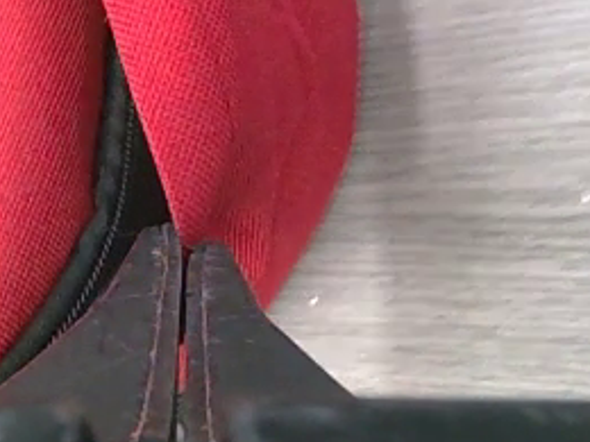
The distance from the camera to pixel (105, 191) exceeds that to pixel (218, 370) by 0.096 meters.
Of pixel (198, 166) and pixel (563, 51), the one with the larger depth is pixel (563, 51).
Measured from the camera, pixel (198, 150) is 0.144 meters away.
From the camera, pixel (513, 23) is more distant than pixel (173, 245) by 0.083 meters.
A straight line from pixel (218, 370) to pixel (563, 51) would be 0.156 meters long.
